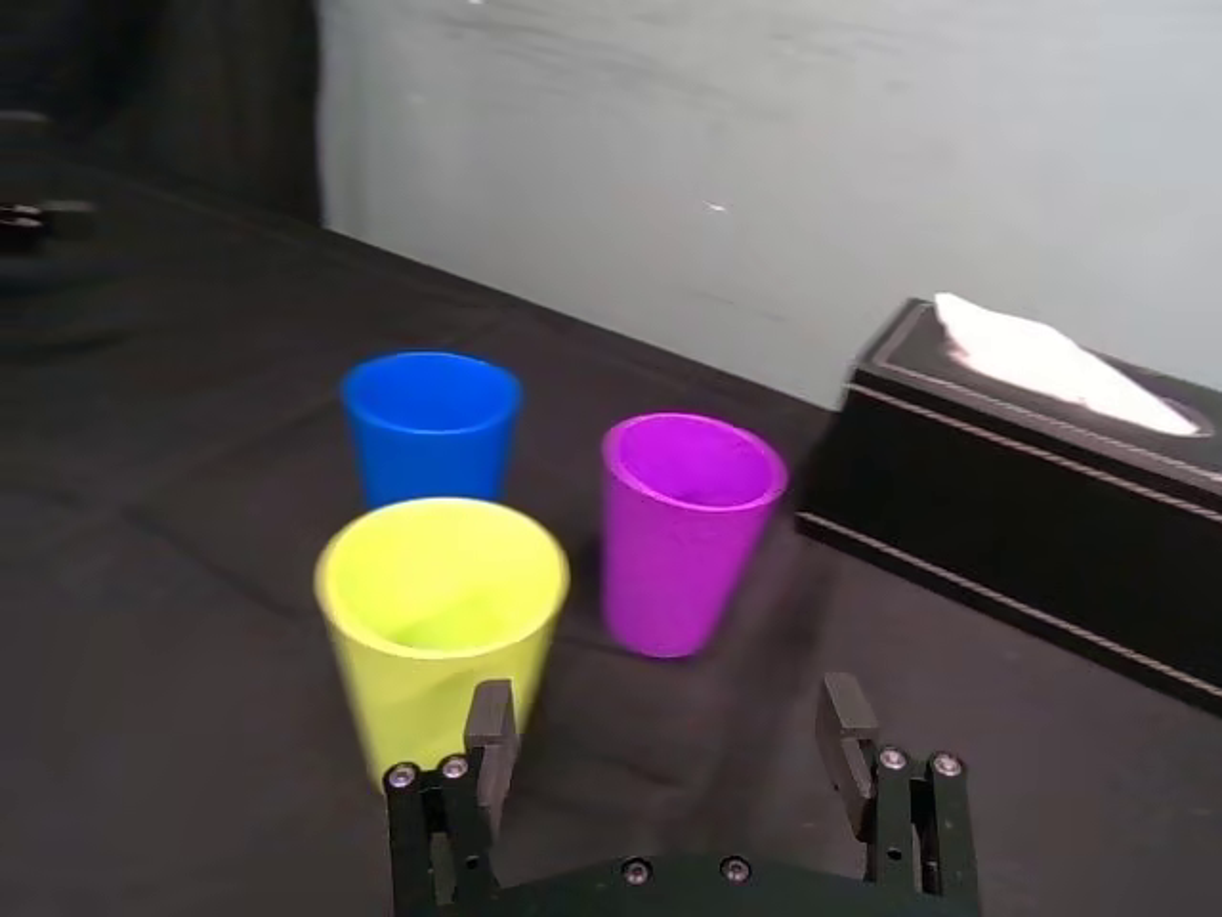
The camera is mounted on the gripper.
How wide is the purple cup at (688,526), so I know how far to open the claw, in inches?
Somewhere near 2.2 inches.
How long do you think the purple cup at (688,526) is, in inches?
Approximately 3.7 inches.
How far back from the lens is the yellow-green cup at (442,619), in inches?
Roughly 9.6 inches from the viewpoint.
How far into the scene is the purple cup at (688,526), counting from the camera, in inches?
It's about 9.8 inches away.
